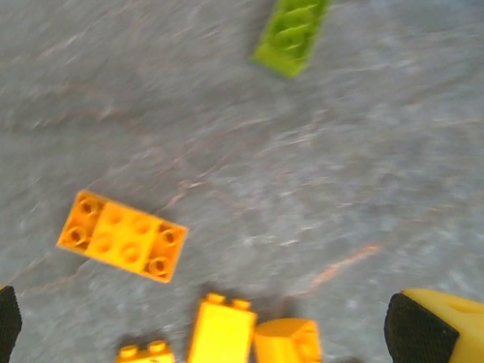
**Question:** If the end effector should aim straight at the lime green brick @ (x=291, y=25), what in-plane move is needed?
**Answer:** right: 57 mm and up: 46 mm

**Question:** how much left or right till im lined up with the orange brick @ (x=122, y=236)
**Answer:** left: 45 mm

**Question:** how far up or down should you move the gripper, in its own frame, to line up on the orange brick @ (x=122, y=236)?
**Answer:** down: 54 mm

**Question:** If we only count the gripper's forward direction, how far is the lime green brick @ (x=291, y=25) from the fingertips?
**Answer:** 194 mm

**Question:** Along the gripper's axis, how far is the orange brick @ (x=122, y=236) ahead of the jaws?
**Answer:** 101 mm

